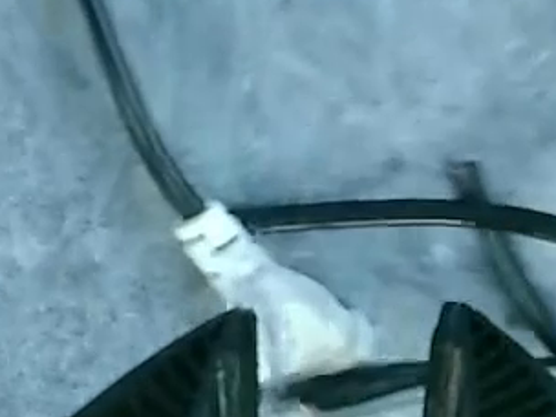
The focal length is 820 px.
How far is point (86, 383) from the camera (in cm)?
15.8
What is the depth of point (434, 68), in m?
0.132
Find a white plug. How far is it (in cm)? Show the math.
Position in the image: (266, 284)
Edge pixels: (234, 217), (327, 372)
Size in pixels = sqrt((327 - 234)^2 + (372 - 217)^2) = 181 px
Real size ≈ 3.4 cm
Distance from the camera = focal length * real size / size in pixels = 820 * 3.4 / 181 = 15.4 cm
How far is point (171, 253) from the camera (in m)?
0.146
